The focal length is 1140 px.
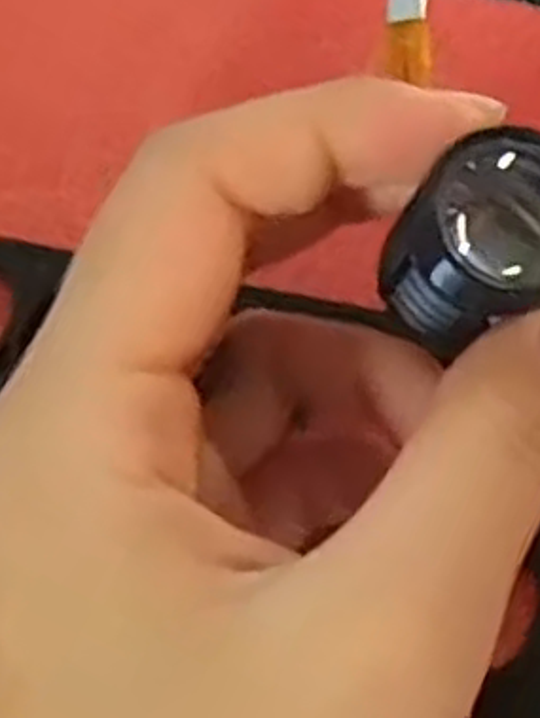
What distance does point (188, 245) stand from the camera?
0.459ft

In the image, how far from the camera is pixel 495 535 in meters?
0.135

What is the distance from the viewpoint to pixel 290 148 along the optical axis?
144 millimetres

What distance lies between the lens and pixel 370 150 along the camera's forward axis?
14.5 cm

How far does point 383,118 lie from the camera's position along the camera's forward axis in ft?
0.477

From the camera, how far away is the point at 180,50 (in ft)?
0.844

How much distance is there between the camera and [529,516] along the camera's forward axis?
0.446 ft

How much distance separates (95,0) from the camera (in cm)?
26.6
